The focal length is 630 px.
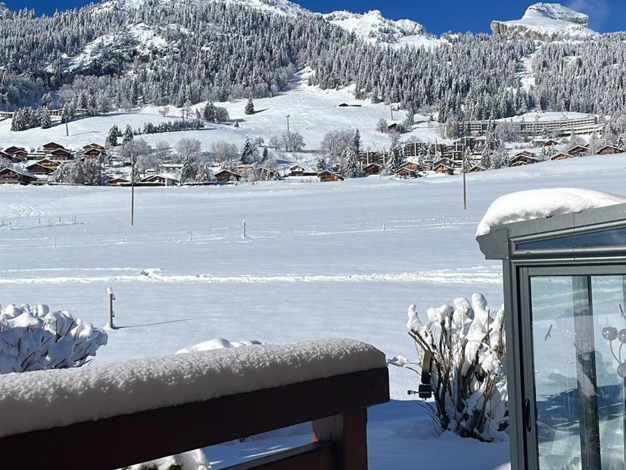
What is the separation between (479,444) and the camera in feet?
17.8

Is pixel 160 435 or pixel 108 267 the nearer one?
pixel 160 435

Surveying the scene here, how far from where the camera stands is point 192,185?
56446mm

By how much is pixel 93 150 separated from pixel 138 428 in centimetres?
8056

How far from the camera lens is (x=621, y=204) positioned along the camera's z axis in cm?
285

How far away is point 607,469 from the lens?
10.9ft

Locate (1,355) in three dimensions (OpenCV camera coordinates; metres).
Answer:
(-3.11, 1.21, 6.46)

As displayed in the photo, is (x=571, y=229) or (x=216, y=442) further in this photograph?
(x=571, y=229)

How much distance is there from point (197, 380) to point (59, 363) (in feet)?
23.3

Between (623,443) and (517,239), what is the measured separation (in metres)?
1.19

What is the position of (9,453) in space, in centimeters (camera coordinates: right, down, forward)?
(-31, 23, 67)

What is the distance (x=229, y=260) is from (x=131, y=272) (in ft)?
10.6

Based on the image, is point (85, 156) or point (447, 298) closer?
point (447, 298)

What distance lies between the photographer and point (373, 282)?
1638 centimetres

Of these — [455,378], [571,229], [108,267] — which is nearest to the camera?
[571,229]

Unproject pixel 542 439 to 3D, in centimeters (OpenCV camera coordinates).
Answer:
(126, 112, 340)

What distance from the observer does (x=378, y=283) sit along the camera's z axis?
16078mm

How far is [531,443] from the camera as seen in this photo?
3.43 metres

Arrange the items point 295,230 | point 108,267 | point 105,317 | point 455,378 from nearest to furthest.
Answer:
point 455,378, point 105,317, point 108,267, point 295,230

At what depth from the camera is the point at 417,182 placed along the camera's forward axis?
163 feet

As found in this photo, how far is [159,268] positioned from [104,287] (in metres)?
3.07

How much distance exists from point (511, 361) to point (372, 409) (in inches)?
165

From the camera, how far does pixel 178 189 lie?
49343 millimetres
